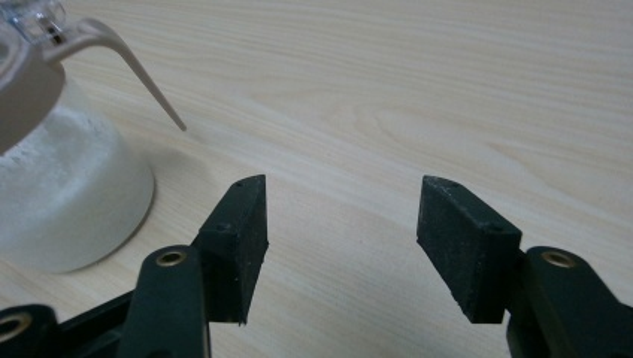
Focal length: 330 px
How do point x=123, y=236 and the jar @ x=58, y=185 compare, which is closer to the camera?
jar @ x=58, y=185
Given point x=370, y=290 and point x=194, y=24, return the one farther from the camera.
point x=194, y=24
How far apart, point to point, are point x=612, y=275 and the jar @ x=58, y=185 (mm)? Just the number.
240
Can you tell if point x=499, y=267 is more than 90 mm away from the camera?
no
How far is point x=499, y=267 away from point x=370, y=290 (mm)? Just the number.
84
